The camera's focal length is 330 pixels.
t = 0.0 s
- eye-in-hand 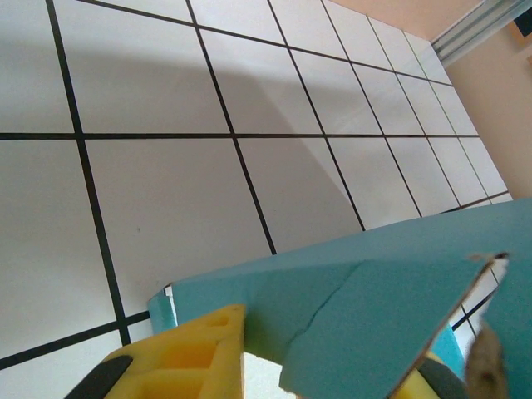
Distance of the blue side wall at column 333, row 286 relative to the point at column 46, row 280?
Looks like 13.6 centimetres.
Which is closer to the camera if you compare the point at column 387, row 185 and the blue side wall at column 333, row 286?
The blue side wall at column 333, row 286 is the nearer one.
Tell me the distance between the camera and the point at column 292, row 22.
About 34.3 centimetres.
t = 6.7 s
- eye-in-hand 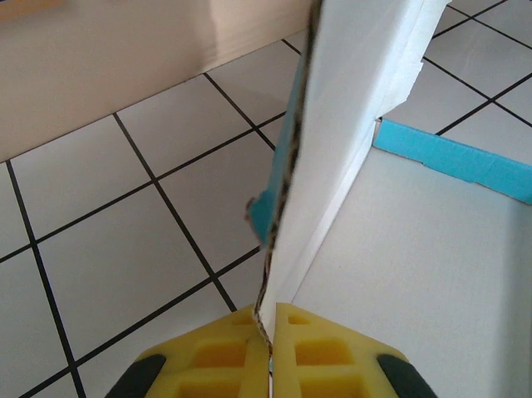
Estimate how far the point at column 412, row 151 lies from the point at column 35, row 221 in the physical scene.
roughly 30.3 centimetres
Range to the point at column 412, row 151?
Around 26.3 centimetres.
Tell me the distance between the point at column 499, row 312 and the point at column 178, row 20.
I'd say 33.2 centimetres.
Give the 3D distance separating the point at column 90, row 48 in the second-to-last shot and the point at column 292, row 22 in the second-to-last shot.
22.0 centimetres
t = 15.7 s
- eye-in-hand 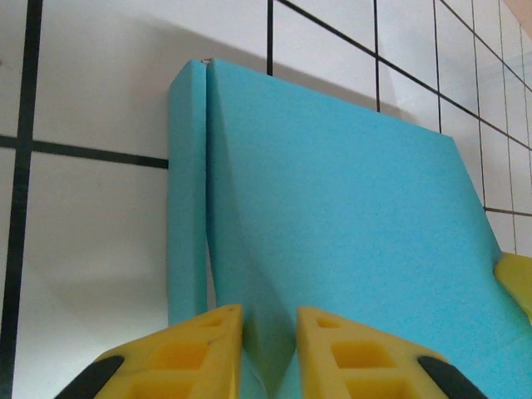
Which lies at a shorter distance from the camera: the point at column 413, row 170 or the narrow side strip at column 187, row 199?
Looks like the narrow side strip at column 187, row 199.
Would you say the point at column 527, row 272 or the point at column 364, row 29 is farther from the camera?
The more distant is the point at column 364, row 29.
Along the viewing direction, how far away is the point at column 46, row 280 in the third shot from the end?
Maybe 14.4 centimetres.
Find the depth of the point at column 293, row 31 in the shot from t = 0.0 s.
Approximately 33.7 centimetres.
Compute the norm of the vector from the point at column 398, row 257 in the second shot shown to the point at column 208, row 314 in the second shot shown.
Somewhere around 13.5 centimetres.
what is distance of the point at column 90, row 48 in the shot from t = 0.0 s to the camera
It's roughly 19.9 centimetres from the lens.
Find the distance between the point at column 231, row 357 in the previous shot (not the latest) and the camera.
I'd estimate 7.1 centimetres.
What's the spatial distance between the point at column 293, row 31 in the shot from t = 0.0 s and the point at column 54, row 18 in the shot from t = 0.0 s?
Close to 22.1 centimetres.
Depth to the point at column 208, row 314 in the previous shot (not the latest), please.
Estimated at 21.3 centimetres.
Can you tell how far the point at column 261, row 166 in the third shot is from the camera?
The camera is 11.6 centimetres from the point at column 261, row 166 in the third shot.
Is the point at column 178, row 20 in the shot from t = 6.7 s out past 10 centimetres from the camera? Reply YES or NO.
YES
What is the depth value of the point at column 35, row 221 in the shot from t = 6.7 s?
Roughly 25.5 centimetres from the viewpoint.
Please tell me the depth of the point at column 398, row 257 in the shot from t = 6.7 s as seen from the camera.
The camera is 22.8 centimetres from the point at column 398, row 257 in the shot from t = 6.7 s.
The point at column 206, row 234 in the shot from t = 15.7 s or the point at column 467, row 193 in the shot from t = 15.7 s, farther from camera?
The point at column 467, row 193 in the shot from t = 15.7 s is the more distant one.
